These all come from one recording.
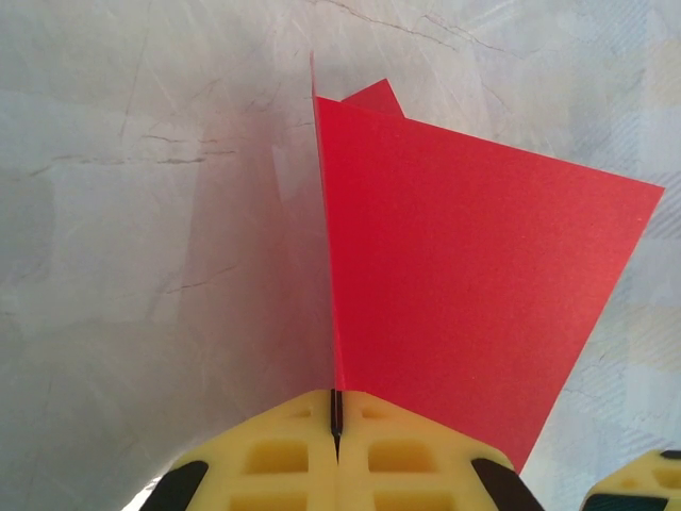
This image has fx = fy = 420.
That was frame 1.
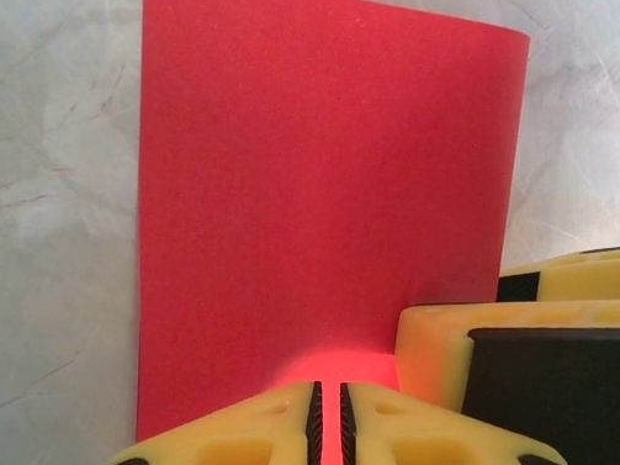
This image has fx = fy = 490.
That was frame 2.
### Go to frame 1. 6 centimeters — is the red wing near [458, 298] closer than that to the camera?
no

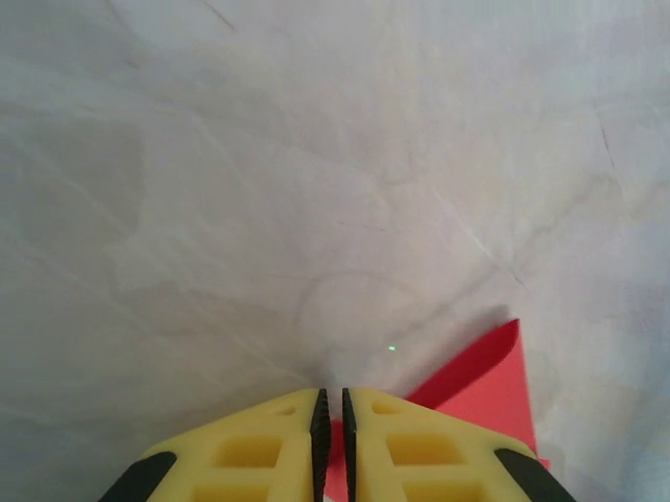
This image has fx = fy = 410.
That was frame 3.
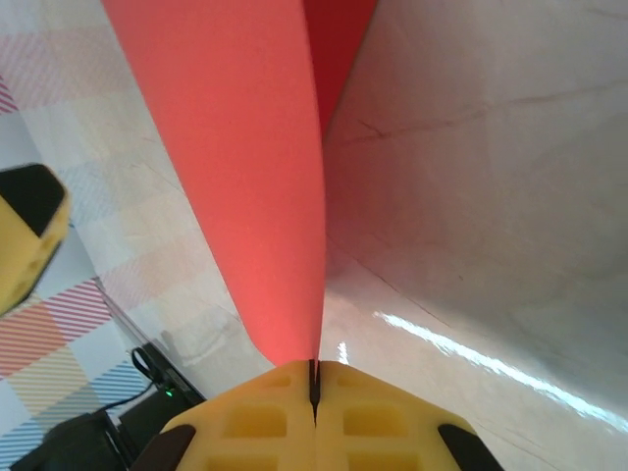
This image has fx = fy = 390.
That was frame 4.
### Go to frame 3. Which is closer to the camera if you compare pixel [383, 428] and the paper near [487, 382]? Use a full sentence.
When pixel [383, 428] and the paper near [487, 382] are compared by distance to the camera, the closer is pixel [383, 428].

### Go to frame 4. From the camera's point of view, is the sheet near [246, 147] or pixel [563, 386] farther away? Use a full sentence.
Depth comparison of pixel [563, 386] and the sheet near [246, 147]: the farther is the sheet near [246, 147].

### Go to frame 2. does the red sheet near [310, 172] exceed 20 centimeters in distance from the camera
no

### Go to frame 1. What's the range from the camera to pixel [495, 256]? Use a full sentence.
Judging by eye, pixel [495, 256] is 12.9 centimeters from the camera.

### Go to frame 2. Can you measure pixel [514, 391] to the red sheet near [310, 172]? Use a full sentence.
Going straight from pixel [514, 391] to the red sheet near [310, 172] covers 5.4 centimeters.

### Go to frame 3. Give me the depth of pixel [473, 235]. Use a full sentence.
Pixel [473, 235] is at a depth of 11.6 centimeters.

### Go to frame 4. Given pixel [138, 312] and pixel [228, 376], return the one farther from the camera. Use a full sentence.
Of the two, pixel [138, 312] and pixel [228, 376], the farther is pixel [138, 312].

